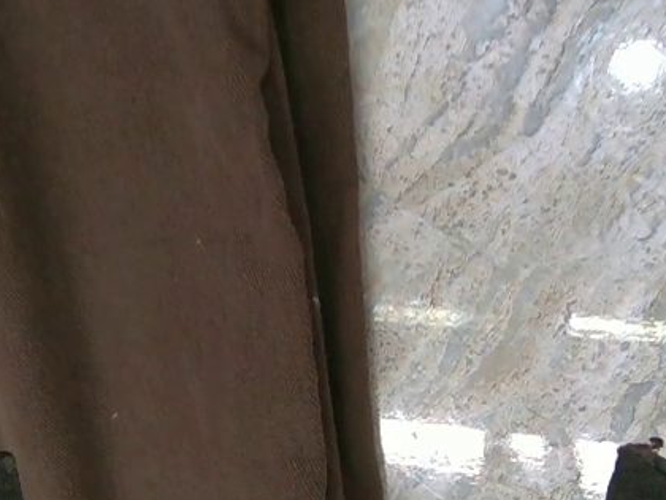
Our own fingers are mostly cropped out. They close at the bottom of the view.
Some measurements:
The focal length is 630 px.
remaining stroke from the gripper tips to the pants at pixel (75, 238) = 132 millimetres
